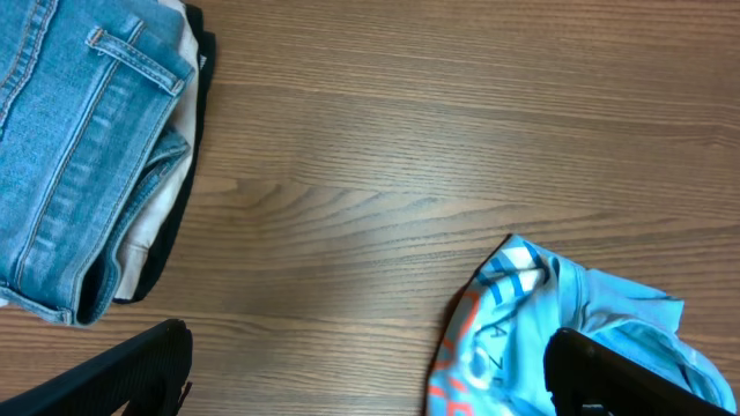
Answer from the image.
Along the camera's viewing axis, the black garment located at (165, 240) is 32.0 cm out.
To be in line with the black garment located at (165, 240), the fingertips should slide 17.6 cm to the left.
